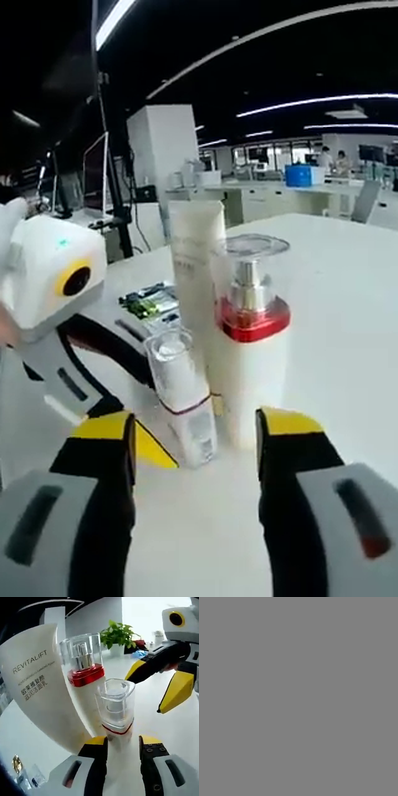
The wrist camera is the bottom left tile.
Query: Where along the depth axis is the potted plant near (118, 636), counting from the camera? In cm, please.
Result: 61.8 cm
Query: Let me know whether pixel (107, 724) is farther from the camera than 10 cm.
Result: No
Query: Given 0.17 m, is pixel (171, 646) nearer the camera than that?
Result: Yes
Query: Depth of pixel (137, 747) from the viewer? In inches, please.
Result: 4.9 in
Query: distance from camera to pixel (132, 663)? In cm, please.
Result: 51.0 cm
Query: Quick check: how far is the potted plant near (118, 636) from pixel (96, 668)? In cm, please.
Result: 73.3 cm
